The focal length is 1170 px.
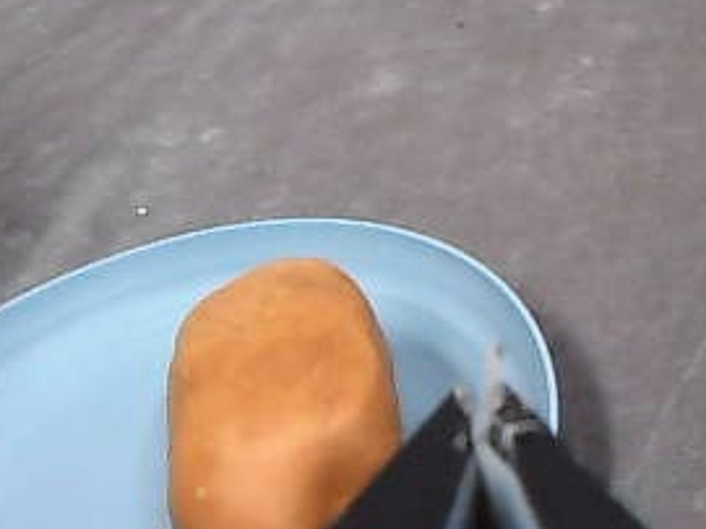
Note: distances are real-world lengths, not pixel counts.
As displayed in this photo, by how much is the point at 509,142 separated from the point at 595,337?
0.121 m

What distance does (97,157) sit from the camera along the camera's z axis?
1.648 ft

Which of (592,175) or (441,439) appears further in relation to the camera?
(592,175)

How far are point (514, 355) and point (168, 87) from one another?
0.292 m

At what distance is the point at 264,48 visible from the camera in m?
0.556

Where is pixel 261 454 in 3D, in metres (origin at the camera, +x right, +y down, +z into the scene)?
(-0.018, 0.039, 0.246)

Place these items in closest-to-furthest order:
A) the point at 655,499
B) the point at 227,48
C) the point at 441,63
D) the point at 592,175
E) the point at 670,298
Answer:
the point at 655,499 < the point at 670,298 < the point at 592,175 < the point at 441,63 < the point at 227,48

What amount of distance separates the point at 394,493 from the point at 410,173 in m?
0.330

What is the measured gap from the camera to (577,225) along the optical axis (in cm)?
37.3

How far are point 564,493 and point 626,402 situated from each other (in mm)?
209

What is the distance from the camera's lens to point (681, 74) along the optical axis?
43.5cm

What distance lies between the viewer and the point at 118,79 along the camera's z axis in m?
0.567

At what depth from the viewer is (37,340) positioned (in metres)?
0.370

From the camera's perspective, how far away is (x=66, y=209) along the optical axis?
47.1 cm

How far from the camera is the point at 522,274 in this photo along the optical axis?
14.17 inches

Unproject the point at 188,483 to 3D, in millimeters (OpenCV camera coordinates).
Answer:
(-33, 45, 251)

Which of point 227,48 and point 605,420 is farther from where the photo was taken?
point 227,48

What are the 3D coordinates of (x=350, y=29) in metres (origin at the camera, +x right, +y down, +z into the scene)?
(-0.001, -0.110, 0.549)

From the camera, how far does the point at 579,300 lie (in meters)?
0.343

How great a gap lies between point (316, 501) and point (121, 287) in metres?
0.150

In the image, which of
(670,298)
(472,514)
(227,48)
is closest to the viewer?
(472,514)

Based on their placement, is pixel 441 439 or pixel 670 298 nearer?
pixel 441 439

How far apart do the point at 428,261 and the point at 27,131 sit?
0.875 feet
